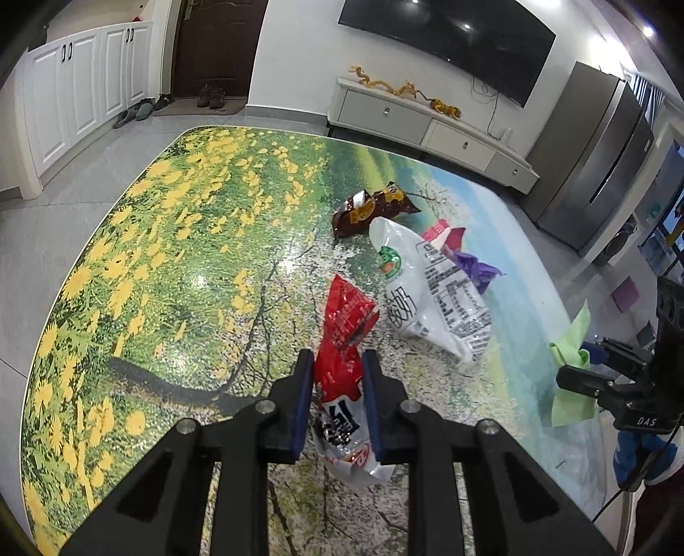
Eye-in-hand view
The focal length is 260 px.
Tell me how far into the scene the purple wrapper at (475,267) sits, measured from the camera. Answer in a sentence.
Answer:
It's about 0.207m away.
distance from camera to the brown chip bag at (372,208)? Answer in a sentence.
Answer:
The camera is 0.232m from the brown chip bag at (372,208).
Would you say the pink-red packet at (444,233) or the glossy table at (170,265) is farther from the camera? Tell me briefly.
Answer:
The pink-red packet, by depth.
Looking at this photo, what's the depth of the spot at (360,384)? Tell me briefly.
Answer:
Around 0.104m.
